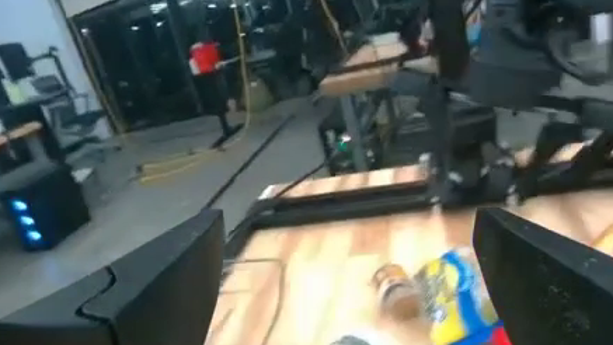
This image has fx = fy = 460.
Let me know whether the spot at pixel (x=31, y=213) is farther from the camera than 200 centimeters. Answer yes or no. Answer: Yes.
Let me know whether the spot at pixel (x=518, y=101) is farther from the camera than 20 centimeters. Answer yes or no. Answer: Yes.
Let me know whether the spot at pixel (x=345, y=324) is farther from the camera than 20 centimeters. Answer yes or no. Answer: Yes.
Let me know whether the spot at pixel (x=427, y=328) is farther from the camera than 30 centimeters. Answer yes or no. Answer: Yes.
Let me know whether the spot at pixel (x=202, y=187) is farther from the camera than 200 centimeters. Answer yes or no. Answer: Yes.
Let me know whether the spot at pixel (x=525, y=268) is farther from the camera than 5 centimeters. Answer yes or no. Answer: Yes.
Say whether the spot at pixel (x=293, y=7) is located less than 240 centimeters from the camera that shot this. Answer yes or no. Answer: No.
